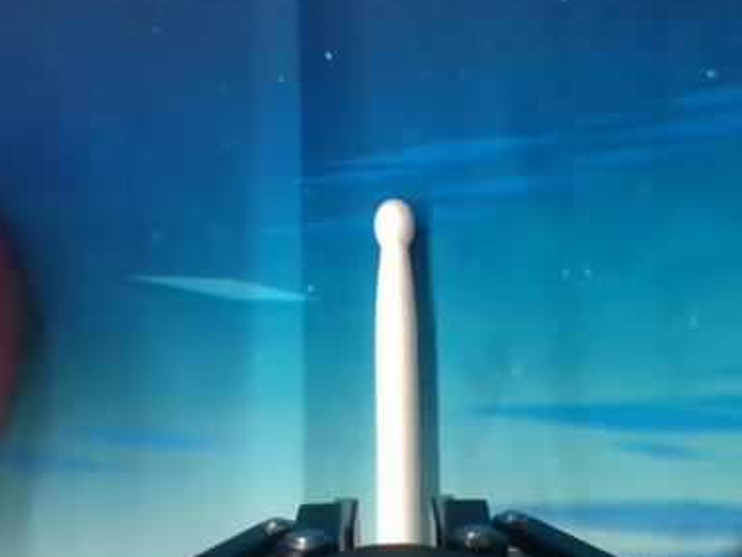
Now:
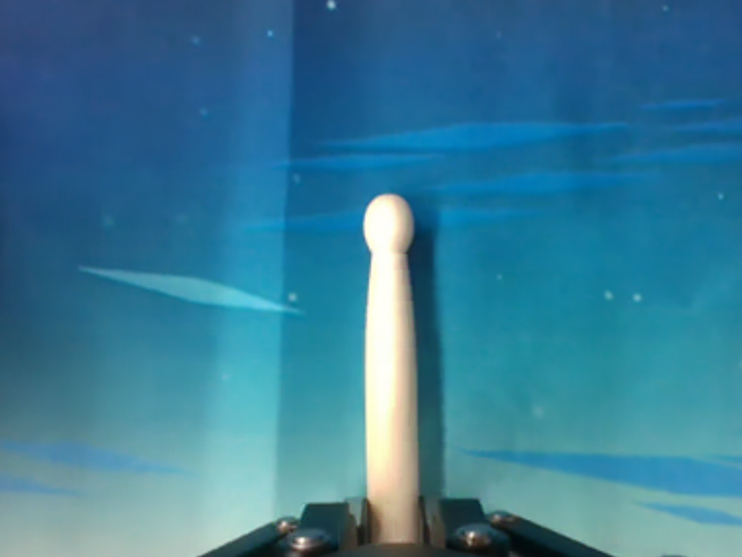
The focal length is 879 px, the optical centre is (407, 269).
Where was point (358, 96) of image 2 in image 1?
[353, 124]
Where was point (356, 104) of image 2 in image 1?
[351, 130]
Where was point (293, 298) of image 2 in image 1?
[311, 288]
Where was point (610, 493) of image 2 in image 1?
[581, 434]
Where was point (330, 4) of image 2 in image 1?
[328, 54]
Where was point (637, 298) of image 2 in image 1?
[588, 273]
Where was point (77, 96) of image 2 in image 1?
[122, 136]
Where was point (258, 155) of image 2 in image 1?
[274, 175]
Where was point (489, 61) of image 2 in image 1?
[456, 91]
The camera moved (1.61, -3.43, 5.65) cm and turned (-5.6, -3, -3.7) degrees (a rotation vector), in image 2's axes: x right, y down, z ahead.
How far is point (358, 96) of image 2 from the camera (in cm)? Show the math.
Match in image 1: (353, 124)
Lens distortion: small
With the camera's turn undone = (353, 124) rotated by (5.6, 3, 3.7) degrees = (411, 33)
Disparity in y = 33 − 96 = -63 px
Pixels from centre = 33 − 269 = -236 px
Depth = (focal length × move down − pixels from centre × move ahead) / disparity = (879 × (-3.43) − (-236) × 5.65) / (-63) = (-3014.97 − (-1333.4)) / (-63) = -1681.57 / (-63) = 26.7 cm
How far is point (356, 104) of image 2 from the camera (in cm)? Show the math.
Match in image 1: (351, 130)
Lens distortion: small
With the camera's turn undone = (351, 130) rotated by (5.6, 3, 3.7) degrees = (408, 39)
Disparity in y = 39 − 104 = -65 px
Pixels from centre = 39 − 269 = -230 px
Depth = (focal length × move down − pixels from centre × move ahead) / disparity = (879 × (-3.43) − (-230) × 5.65) / (-65) = (-3014.97 − (-1299.5)) / (-65) = -1715.47 / (-65) = 26.4 cm
